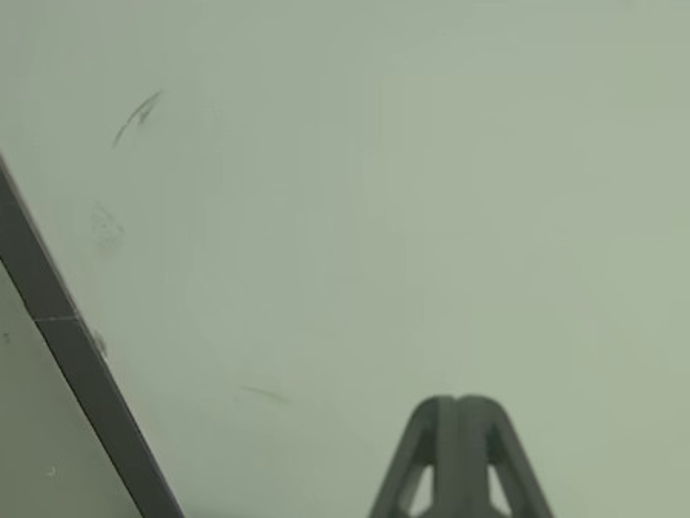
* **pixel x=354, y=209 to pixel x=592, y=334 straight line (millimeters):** 211
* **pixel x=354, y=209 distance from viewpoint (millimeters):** 579
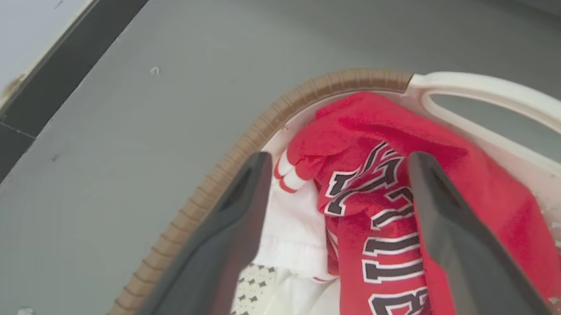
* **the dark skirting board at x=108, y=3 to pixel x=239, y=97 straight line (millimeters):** 177
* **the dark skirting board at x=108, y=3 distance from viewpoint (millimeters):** 390
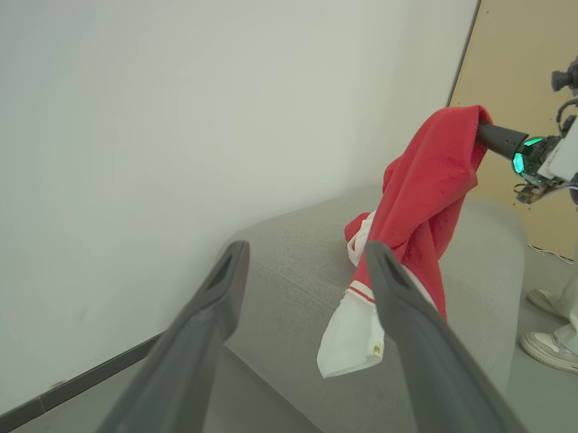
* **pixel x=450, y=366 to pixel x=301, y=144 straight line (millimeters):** 783
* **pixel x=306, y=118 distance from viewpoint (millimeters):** 777
